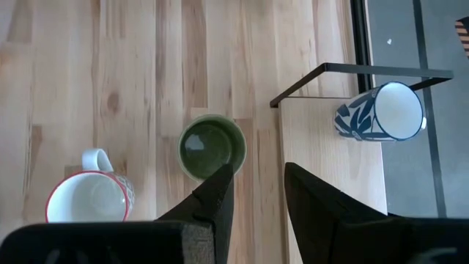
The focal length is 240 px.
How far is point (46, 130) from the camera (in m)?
0.354
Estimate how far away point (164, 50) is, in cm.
41.0
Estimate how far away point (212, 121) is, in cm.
36.0
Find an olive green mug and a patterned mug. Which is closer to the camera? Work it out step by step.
Olive green mug: at (212, 141), depth: about 40.7 cm
Patterned mug: at (379, 116), depth: about 31.7 cm
Compare the depths: 31.7 < 40.7
Closer: patterned mug
